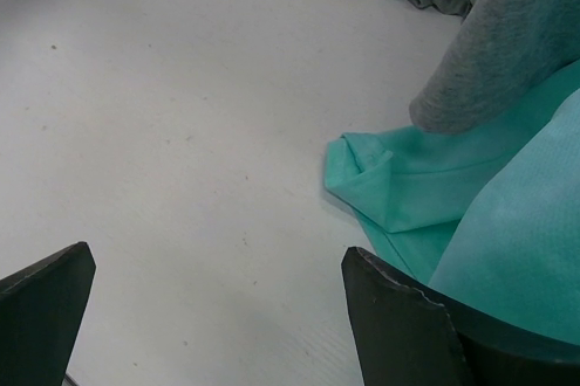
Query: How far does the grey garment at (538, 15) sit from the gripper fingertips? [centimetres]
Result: approx 19.4 centimetres
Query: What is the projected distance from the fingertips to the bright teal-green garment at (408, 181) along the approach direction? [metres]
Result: Roughly 0.155 metres.
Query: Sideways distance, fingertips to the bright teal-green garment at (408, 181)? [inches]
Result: For the bright teal-green garment at (408, 181): 5.4 inches to the right.
